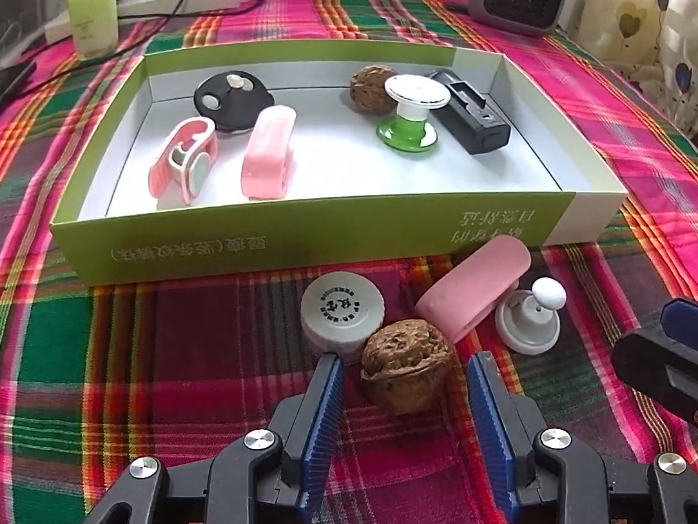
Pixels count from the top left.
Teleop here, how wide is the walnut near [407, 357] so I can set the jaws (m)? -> about 0.024 metres
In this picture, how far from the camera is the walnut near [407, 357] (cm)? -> about 10.9 centimetres
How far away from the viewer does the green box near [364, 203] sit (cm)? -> about 12.8 centimetres
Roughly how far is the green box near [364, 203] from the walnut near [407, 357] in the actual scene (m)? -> about 0.052 metres
